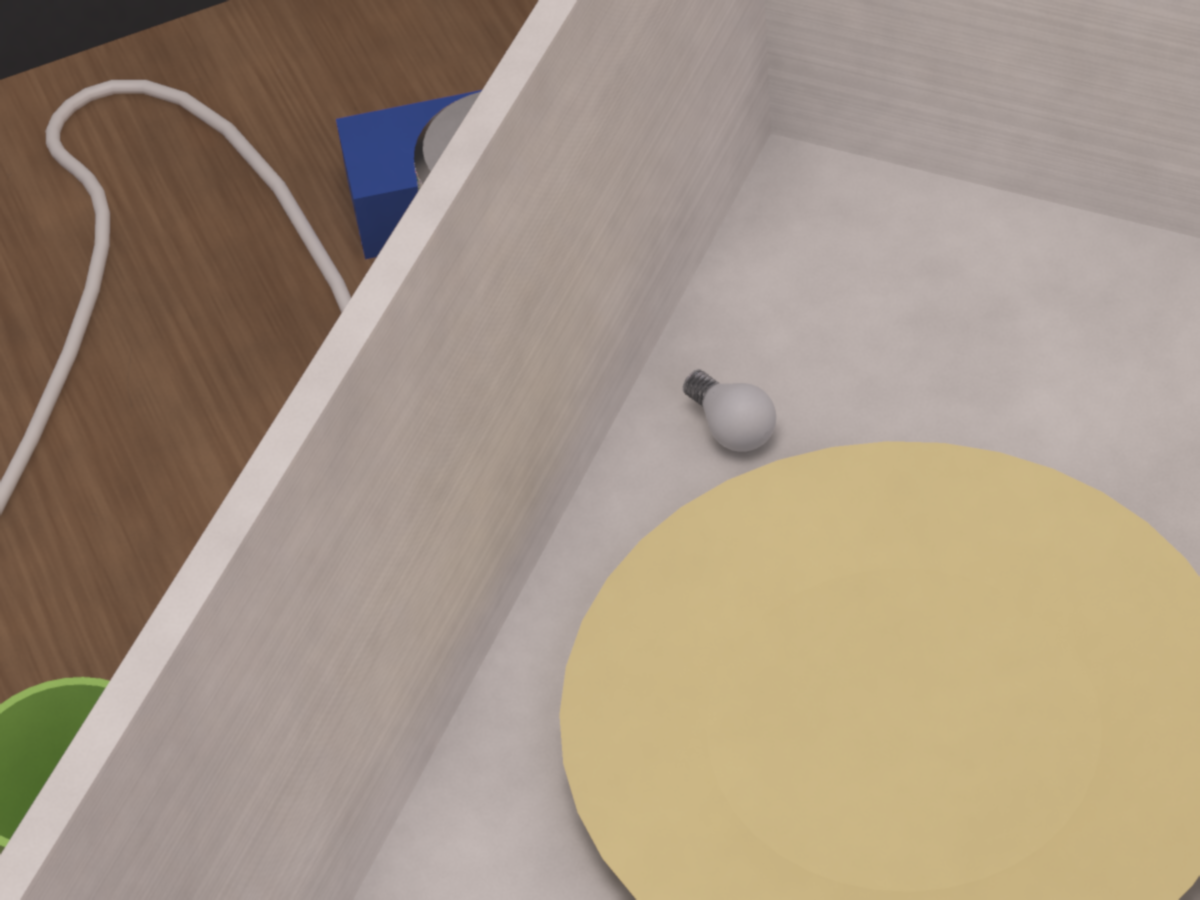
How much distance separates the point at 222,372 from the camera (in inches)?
51.30

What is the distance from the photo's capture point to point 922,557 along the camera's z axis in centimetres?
120.4

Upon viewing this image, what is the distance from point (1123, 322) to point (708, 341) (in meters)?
0.166

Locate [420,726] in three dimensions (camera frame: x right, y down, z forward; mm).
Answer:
(-65, 99, 1150)

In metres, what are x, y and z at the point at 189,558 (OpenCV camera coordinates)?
(-0.123, 0.032, 0.957)

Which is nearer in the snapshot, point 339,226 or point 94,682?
point 94,682

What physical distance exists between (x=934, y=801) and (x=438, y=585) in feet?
0.630

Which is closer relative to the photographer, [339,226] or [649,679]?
[649,679]

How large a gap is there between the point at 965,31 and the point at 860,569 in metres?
0.228

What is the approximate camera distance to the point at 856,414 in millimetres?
1259

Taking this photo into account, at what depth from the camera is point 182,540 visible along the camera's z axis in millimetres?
1247

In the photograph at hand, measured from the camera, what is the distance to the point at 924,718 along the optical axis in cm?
115.9

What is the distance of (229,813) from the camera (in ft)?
3.302

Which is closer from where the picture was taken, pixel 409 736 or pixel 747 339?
pixel 409 736

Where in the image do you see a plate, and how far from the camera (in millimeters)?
(892, 689), 1168 millimeters

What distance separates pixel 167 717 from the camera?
944mm

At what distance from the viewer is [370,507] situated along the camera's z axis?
105.0 cm

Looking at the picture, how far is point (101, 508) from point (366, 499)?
0.248 meters
